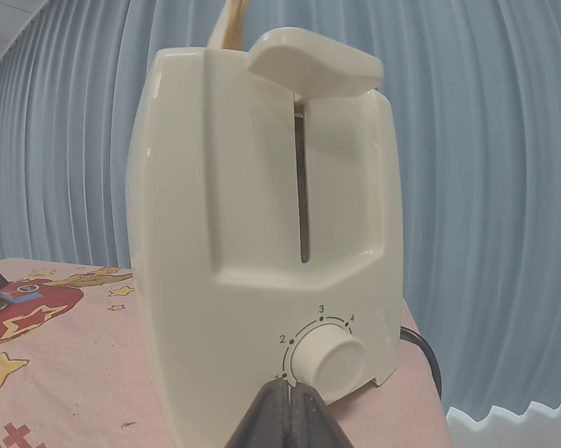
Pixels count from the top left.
what is distance of the surface at 254,87 to the camera
Answer in metres. 0.085 metres.
The surface at 254,87 and the surface at 410,83: distance? Answer in metres. 0.777 metres.
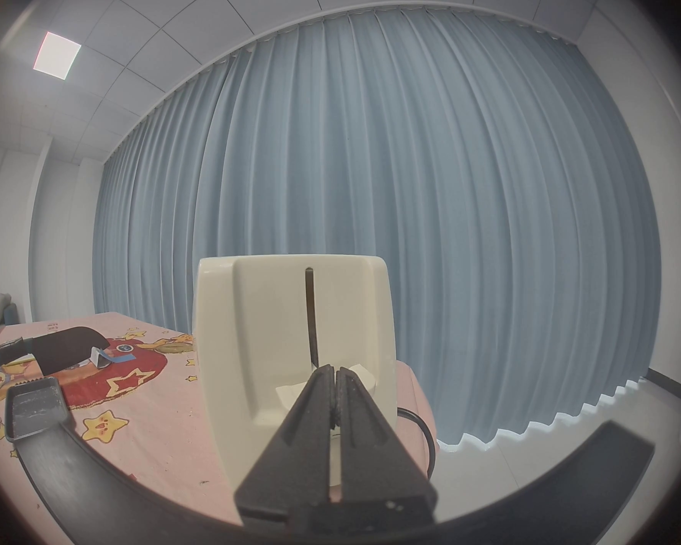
what is distance of the surface at 285,268 to the camera
Answer in metres. 0.097 metres.
The surface at 214,324 and the surface at 222,303: distance? Answer in metres. 0.010 metres.
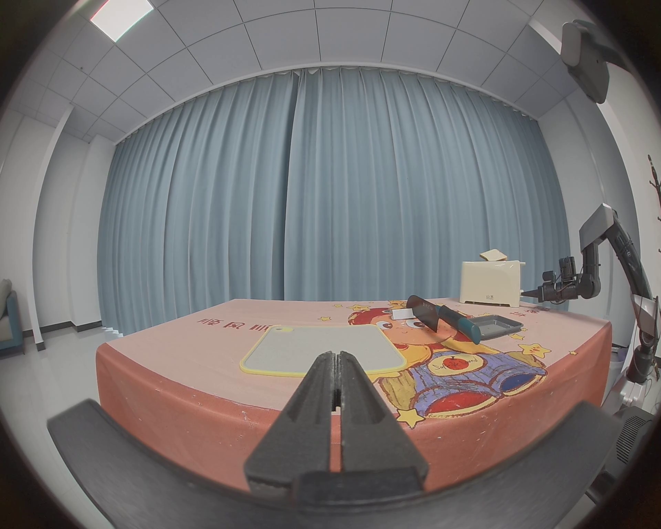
what is distance of the surface at 184,375 to the camera
Answer in metres. 0.185 metres.
The surface at 362,140 and the surface at 307,211: distance? Answer in metres. 0.725 metres.
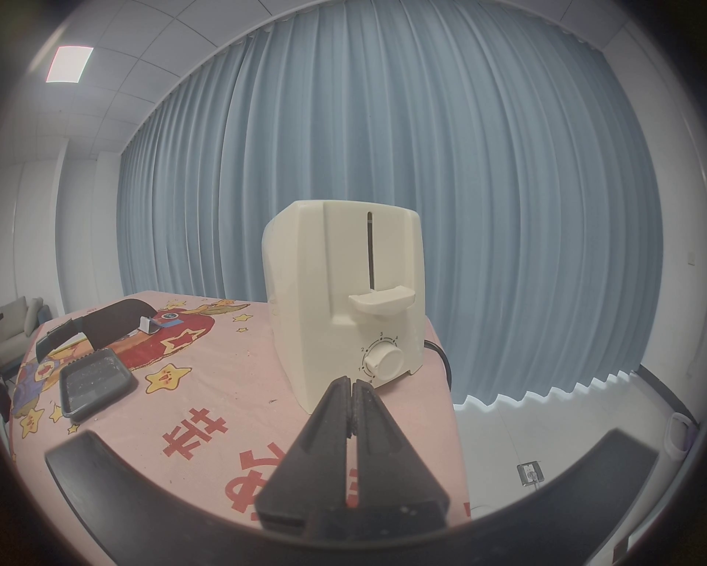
what is distance of the surface at 468,224 to the camera
Answer in metres. 0.688 metres.
The surface at 319,341 and the surface at 435,281: distance? Answer in metres. 0.765 metres.
